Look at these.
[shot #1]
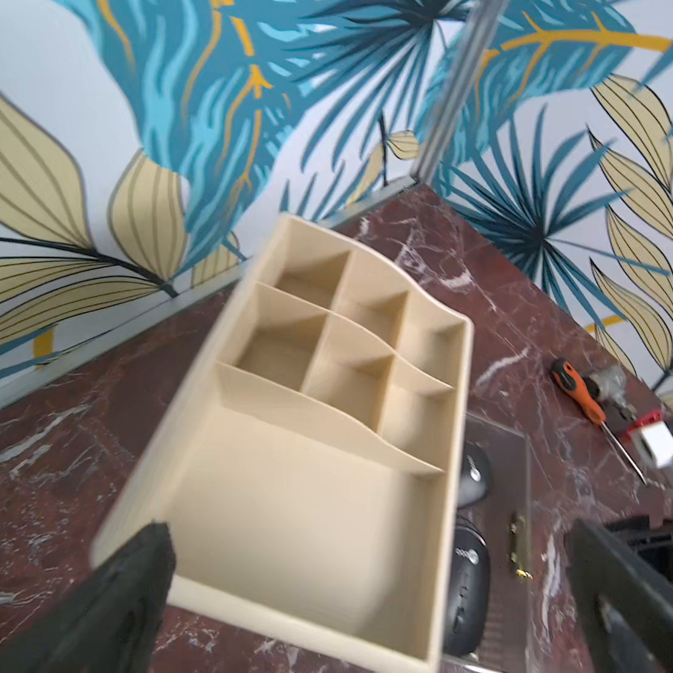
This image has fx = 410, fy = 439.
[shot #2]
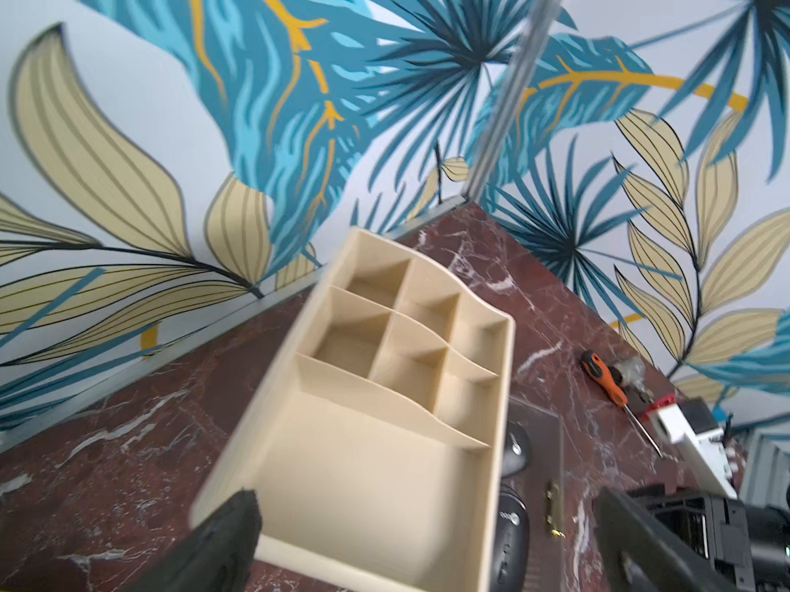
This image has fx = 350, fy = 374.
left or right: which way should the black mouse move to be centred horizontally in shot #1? left
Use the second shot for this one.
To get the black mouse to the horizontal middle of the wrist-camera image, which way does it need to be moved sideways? left
